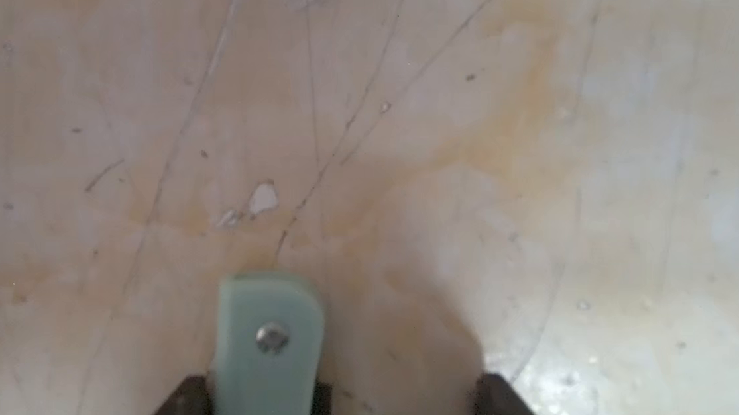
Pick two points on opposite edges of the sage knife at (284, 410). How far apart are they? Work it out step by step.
Physical size ≈ 2.4 cm
Edge pixels: (213, 409), (327, 411)
Size in the image = √((327 - 213)² + (411 - 409)²) = 114 px
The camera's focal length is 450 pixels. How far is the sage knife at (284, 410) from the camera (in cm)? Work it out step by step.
Distance from the camera = focal length × physical size / size in the image = 450 × 2.4 / 114 = 9.5 cm
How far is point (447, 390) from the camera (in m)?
0.098
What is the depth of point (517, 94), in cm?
9.6
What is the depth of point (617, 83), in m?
0.096
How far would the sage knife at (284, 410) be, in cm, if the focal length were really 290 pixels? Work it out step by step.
Distance from the camera = focal length × physical size / size in the image = 290 × 2.4 / 114 = 6.1 cm
